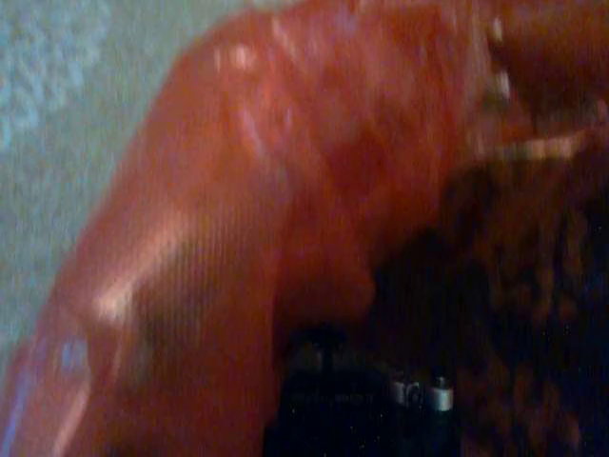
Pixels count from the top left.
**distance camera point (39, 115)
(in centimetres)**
Approximately 36.8 centimetres.

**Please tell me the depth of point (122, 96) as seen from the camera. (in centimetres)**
Maybe 39.0 centimetres.

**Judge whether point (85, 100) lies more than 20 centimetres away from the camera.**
Yes

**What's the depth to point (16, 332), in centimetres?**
Point (16, 332) sits about 29.8 centimetres away.

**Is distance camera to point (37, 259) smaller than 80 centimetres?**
Yes

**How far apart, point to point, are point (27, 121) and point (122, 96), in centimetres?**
Around 10.5 centimetres, point to point.

